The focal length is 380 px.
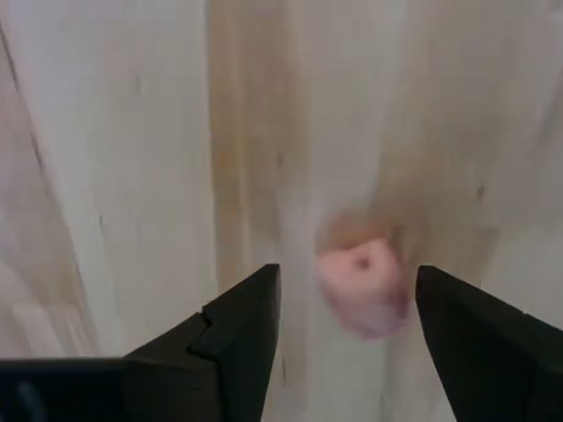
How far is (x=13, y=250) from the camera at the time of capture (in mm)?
139

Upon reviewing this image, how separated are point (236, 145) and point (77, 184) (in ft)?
0.173

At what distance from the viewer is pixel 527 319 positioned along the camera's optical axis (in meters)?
0.067

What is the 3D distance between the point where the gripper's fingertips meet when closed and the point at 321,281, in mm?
39

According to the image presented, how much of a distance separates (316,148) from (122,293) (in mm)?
92

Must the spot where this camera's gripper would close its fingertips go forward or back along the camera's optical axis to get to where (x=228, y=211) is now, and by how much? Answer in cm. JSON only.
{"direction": "forward", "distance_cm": 2.5}

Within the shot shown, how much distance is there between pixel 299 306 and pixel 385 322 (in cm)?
3.6

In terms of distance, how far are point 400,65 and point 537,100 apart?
0.048m

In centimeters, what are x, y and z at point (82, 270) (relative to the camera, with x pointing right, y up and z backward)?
(-7.2, -2.1, -14.3)

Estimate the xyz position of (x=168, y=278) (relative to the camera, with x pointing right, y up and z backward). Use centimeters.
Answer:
(-4.2, -2.5, -14.6)

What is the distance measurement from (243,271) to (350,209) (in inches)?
1.84

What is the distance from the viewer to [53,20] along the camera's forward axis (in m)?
0.106

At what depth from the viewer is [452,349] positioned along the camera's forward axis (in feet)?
0.264

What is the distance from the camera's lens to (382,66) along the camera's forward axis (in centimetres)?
11.2

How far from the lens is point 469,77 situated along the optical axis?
113 mm

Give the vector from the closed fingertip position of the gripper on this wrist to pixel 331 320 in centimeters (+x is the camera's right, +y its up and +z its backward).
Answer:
(0.1, -2.6, -4.8)

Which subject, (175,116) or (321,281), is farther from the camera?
(321,281)

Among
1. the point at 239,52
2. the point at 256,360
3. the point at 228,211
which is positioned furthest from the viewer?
the point at 228,211

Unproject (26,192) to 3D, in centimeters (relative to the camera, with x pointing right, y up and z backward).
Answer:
(-8.2, 0.6, -12.9)

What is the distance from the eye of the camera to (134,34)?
108 mm

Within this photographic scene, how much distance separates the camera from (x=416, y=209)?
134 mm

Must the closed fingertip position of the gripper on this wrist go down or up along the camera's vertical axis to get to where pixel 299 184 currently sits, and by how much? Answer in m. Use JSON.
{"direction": "up", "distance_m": 0.029}

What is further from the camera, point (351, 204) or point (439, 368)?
point (351, 204)

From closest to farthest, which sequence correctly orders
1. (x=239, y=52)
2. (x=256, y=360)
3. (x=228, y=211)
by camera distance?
(x=256, y=360) < (x=239, y=52) < (x=228, y=211)

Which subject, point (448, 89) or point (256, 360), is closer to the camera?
point (256, 360)

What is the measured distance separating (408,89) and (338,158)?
31 millimetres

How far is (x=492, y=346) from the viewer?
65 millimetres
